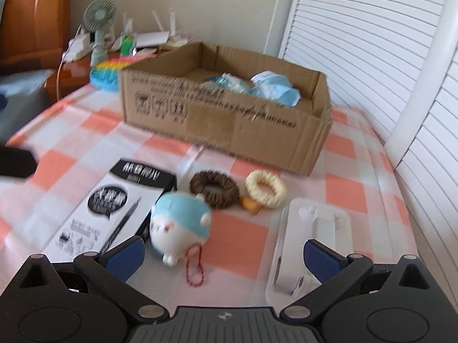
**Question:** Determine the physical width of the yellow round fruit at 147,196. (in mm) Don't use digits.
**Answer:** no yellow round fruit in view

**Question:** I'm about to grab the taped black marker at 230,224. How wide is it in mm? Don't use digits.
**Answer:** not in view

